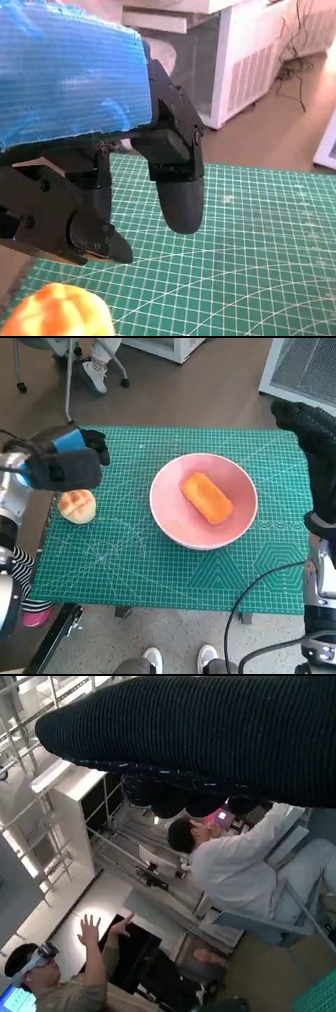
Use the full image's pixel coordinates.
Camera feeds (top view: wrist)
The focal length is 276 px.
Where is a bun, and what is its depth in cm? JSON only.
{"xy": [56, 314], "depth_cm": 16.1}
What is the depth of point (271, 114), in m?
1.700
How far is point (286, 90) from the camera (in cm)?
196.3
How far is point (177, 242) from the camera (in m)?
0.270
